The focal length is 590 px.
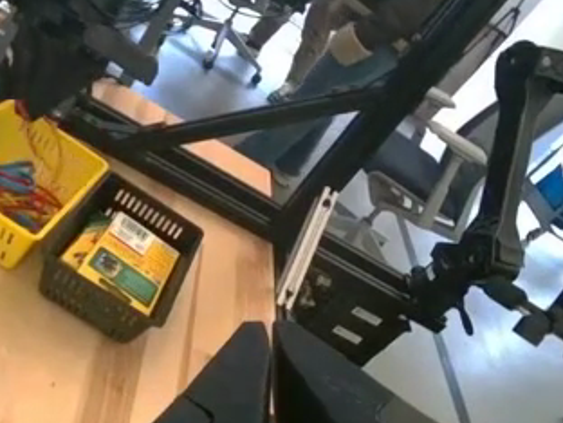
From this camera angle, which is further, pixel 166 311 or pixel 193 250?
pixel 193 250

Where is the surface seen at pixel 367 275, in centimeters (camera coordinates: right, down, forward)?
(11.5, 8.9, 81.7)

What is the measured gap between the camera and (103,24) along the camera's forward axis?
450mm

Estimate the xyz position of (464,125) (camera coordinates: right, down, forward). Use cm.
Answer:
(73.6, -34.5, 249.0)

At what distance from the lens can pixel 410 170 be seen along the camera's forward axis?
2.479m

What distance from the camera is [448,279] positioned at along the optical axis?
0.809 m

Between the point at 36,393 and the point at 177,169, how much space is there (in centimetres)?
37.8

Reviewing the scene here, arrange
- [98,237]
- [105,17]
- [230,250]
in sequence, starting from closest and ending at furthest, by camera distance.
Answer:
[105,17] < [98,237] < [230,250]

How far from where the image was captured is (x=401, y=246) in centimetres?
337.5

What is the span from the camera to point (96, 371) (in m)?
0.446

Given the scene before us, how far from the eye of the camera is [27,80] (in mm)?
485

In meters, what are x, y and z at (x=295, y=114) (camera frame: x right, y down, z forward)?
(0.013, -0.107, 0.666)

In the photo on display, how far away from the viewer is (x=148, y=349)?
0.498 meters

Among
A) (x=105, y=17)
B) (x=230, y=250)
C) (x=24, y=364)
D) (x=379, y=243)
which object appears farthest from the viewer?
(x=379, y=243)

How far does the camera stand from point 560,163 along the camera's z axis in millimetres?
4390

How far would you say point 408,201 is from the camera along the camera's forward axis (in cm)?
247.7

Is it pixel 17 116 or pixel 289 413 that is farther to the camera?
pixel 17 116

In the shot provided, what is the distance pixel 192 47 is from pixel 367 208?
4.583 feet

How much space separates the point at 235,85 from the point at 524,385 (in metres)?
2.203

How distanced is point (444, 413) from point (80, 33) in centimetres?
233.0

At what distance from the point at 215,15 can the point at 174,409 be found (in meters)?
3.522

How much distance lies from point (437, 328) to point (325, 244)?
21.1cm
